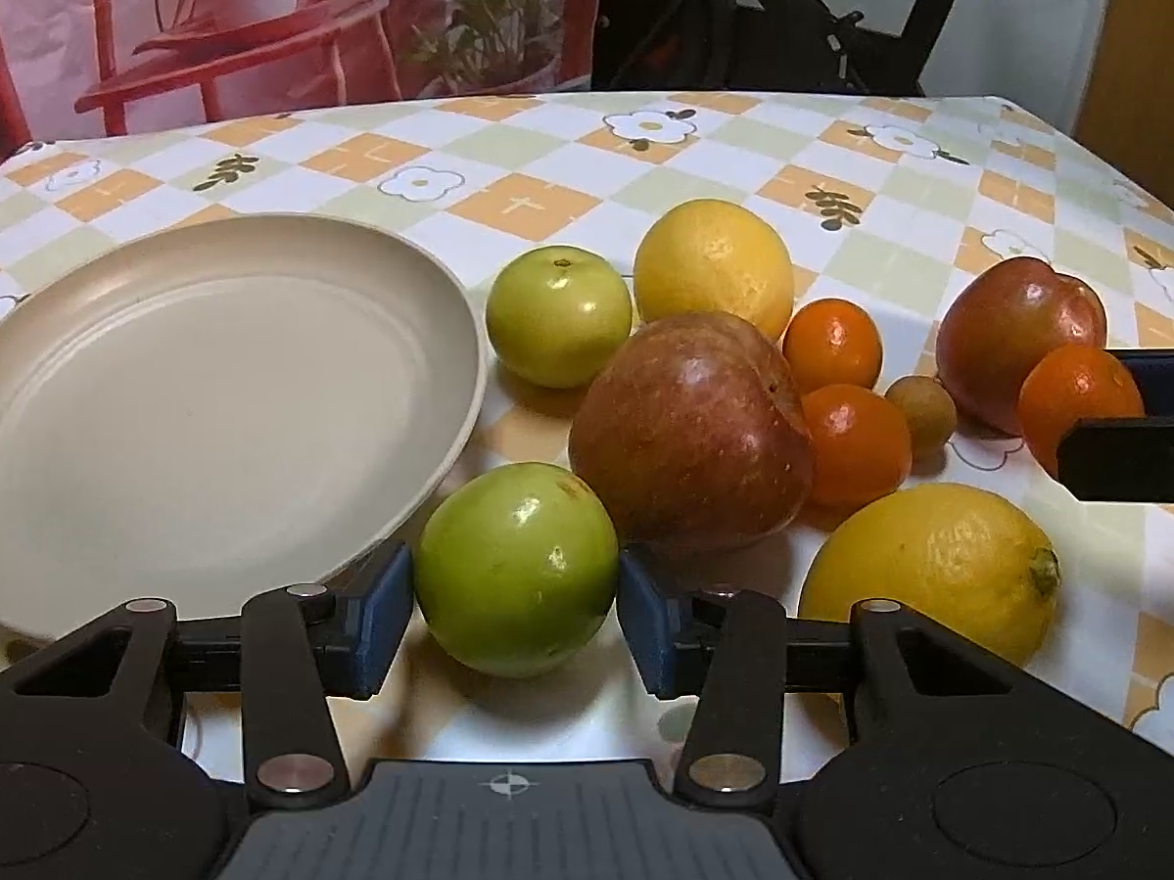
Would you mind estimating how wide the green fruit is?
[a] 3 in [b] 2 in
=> b
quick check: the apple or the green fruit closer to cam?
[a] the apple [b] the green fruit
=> b
